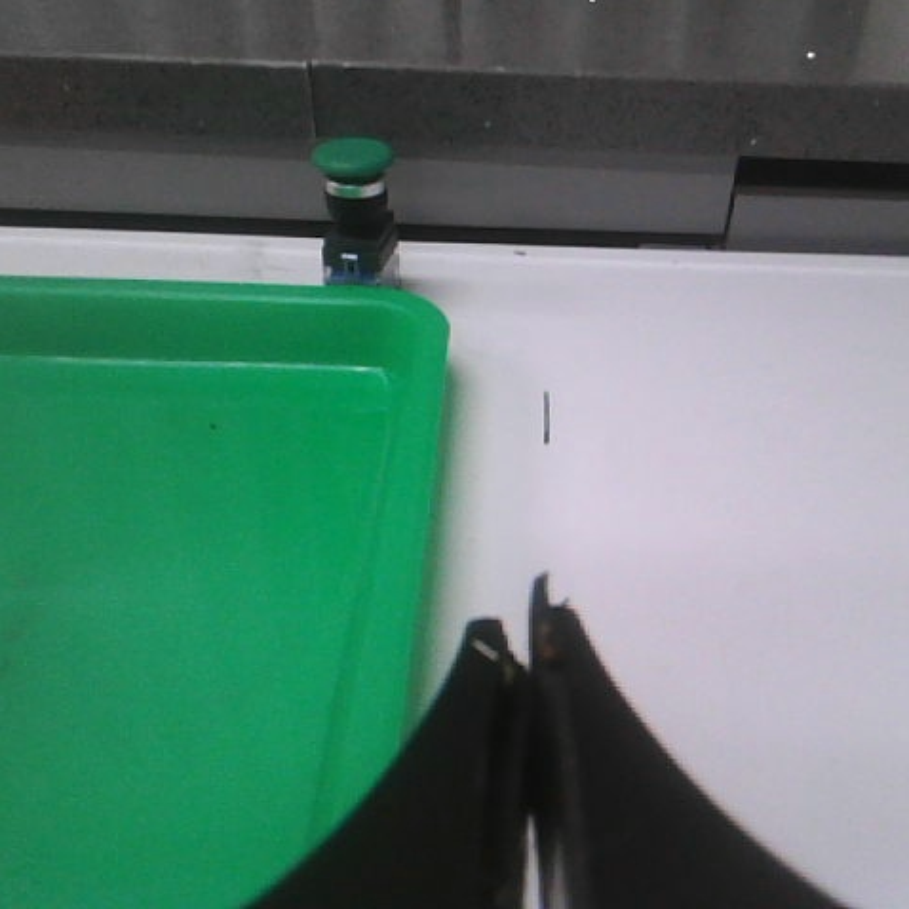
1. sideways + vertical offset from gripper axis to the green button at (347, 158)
It's 3.1 inches left and 1.5 inches up.
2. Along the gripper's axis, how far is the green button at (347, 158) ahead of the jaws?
That'd be 13.6 inches.
